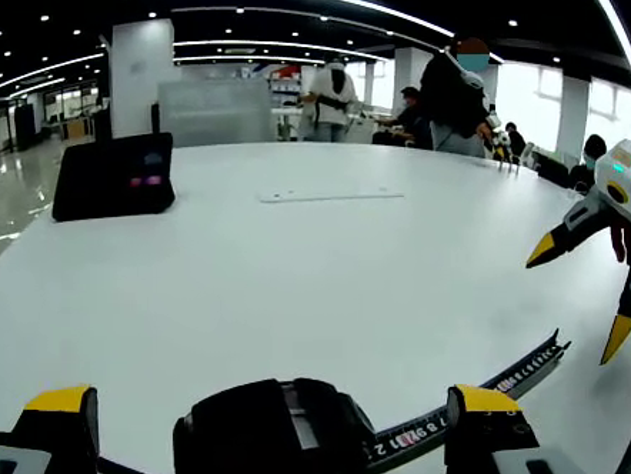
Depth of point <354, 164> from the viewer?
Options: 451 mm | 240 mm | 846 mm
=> 846 mm
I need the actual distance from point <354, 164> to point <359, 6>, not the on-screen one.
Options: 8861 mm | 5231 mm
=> 5231 mm
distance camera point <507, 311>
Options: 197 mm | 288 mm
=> 288 mm
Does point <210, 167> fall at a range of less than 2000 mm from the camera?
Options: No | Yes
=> Yes
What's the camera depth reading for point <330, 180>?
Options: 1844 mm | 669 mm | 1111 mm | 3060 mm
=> 669 mm
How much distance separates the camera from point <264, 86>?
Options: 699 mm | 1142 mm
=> 1142 mm
